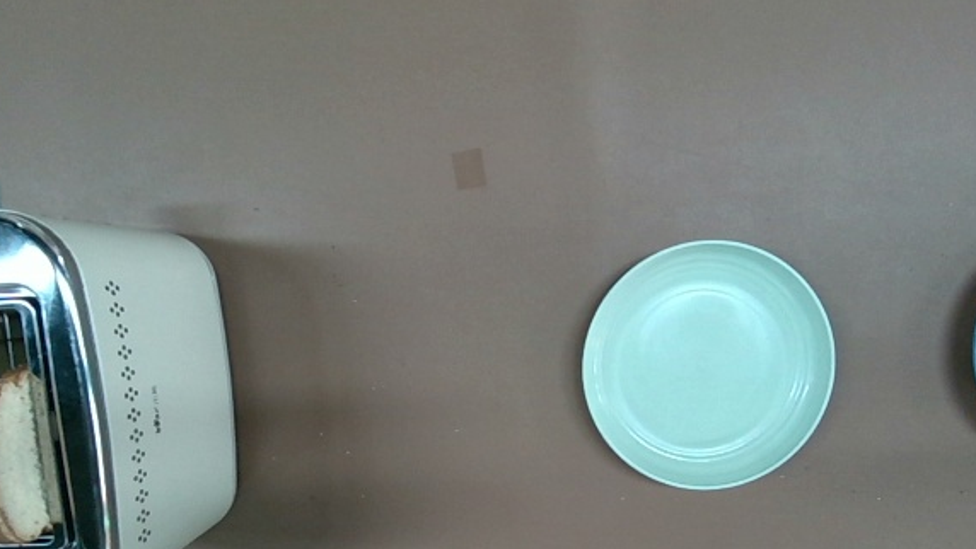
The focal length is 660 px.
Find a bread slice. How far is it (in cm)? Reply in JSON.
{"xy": [17, 496], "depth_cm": 36.7}
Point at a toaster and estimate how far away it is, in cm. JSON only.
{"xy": [108, 312], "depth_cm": 39.5}
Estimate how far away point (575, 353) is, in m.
0.547
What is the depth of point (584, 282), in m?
0.539
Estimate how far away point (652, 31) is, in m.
0.512
